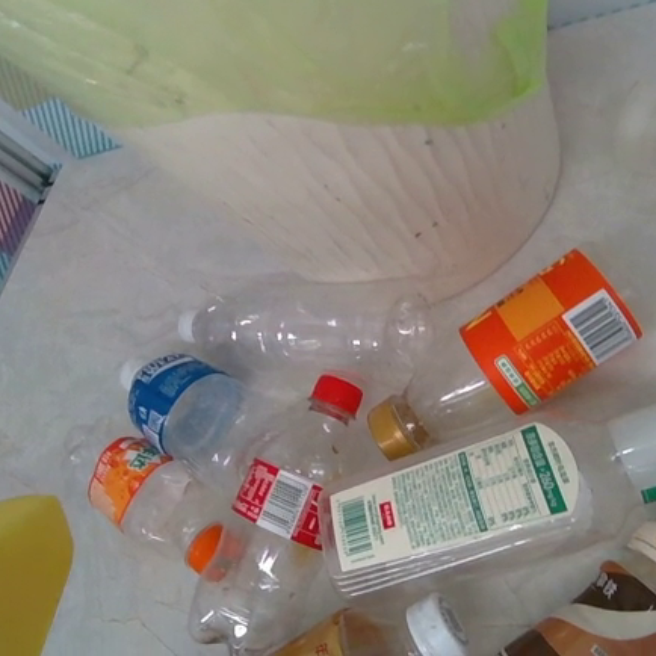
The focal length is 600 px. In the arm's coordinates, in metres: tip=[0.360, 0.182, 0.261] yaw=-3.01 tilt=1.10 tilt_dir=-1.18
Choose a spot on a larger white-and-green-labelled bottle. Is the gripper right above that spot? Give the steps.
Larger white-and-green-labelled bottle: at (458, 501)
Spot straight below the gripper: (579, 620)
Offset right in the picture ≈ -0.039 m
Offset up in the picture ≈ 0.049 m
Picture right, in the arm's axes = (cos(yaw), sin(yaw)) = (cos(-3.01), sin(-3.01)) = (-0.991, -0.131)
Picture up, in the arm's axes = (-sin(yaw), cos(yaw)) = (0.131, -0.991)
Move = offset right * picture right + offset up * picture up = -0.039 * (-0.991, -0.131) + 0.049 * (0.131, -0.991) = (0.045, -0.043) m
Goal = tip + move = (0.360, 0.182) + (0.045, -0.043) = (0.405, 0.139) m
Length of the move = sqrt(0.045^2 + (-0.043)^2) = 0.062 m
Lined up (within 0.02 m)? 0.062 >= 0.02, so no
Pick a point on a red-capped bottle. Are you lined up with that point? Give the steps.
Red-capped bottle: at (284, 485)
Spot straight below the gripper: (579, 620)
Offset right in the picture ≈ -0.138 m
Offset up in the picture ≈ 0.070 m
Picture right, in the arm's axes = (cos(yaw), sin(yaw)) = (cos(-3.01), sin(-3.01)) = (-0.991, -0.131)
Picture up, in the arm's axes = (-sin(yaw), cos(yaw)) = (0.131, -0.991)
Move = offset right * picture right + offset up * picture up = -0.138 * (-0.991, -0.131) + 0.070 * (0.131, -0.991) = (0.146, -0.051) m
Goal = tip + move = (0.360, 0.182) + (0.146, -0.051) = (0.506, 0.131) m
Length of the move = sqrt(0.146^2 + (-0.051)^2) = 0.155 m
Lined up (within 0.02 m)? 0.155 >= 0.02, so no
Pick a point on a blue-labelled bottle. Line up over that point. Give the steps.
Blue-labelled bottle: at (176, 399)
Spot straight below the gripper: (579, 620)
Offset right in the picture ≈ -0.227 m
Offset up in the picture ≈ 0.137 m
Picture right, in the arm's axes = (cos(yaw), sin(yaw)) = (cos(-3.01), sin(-3.01)) = (-0.991, -0.131)
Picture up, in the arm's axes = (-sin(yaw), cos(yaw)) = (0.131, -0.991)
Move = offset right * picture right + offset up * picture up = -0.227 * (-0.991, -0.131) + 0.137 * (0.131, -0.991) = (0.243, -0.106) m
Goal = tip + move = (0.360, 0.182) + (0.243, -0.106) = (0.603, 0.076) m
Length of the move = sqrt(0.243^2 + (-0.106)^2) = 0.265 m
Already lined up (within 0.02 m)? 0.265 >= 0.02, so no
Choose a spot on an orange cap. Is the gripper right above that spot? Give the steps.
Orange cap: at (204, 547)
Spot straight below the gripper: (579, 620)
Offset right in the picture ≈ -0.213 m
Offset up in the picture ≈ 0.048 m
Picture right, in the arm's axes = (cos(yaw), sin(yaw)) = (cos(-3.01), sin(-3.01)) = (-0.991, -0.131)
Picture up, in the arm's axes = (-sin(yaw), cos(yaw)) = (0.131, -0.991)
Move = offset right * picture right + offset up * picture up = -0.213 * (-0.991, -0.131) + 0.048 * (0.131, -0.991) = (0.217, -0.020) m
Goal = tip + move = (0.360, 0.182) + (0.217, -0.020) = (0.577, 0.162) m
Length of the move = sqrt(0.217^2 + (-0.020)^2) = 0.218 m
Lined up (within 0.02 m)? 0.218 >= 0.02, so no
